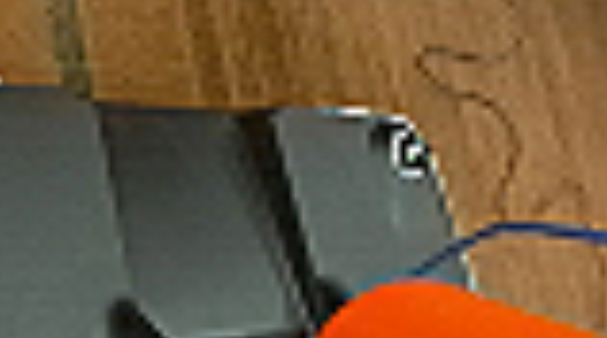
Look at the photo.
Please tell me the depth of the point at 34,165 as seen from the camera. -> The camera sees the point at 34,165 at a depth of 51.4 cm.
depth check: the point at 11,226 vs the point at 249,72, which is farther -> As for the point at 11,226 and the point at 249,72, the farther away is the point at 249,72.
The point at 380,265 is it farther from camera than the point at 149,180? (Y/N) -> Y.
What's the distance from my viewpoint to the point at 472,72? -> The distance between the lens and the point at 472,72 is 151.5 cm.
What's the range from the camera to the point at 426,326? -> From the viewpoint of this photo, the point at 426,326 is 15.7 cm away.
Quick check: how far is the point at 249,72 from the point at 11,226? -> The straight-line distance between the point at 249,72 and the point at 11,226 is 65.8 cm.
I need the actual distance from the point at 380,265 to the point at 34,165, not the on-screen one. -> The point at 380,265 and the point at 34,165 sit about 36.7 cm from each other.
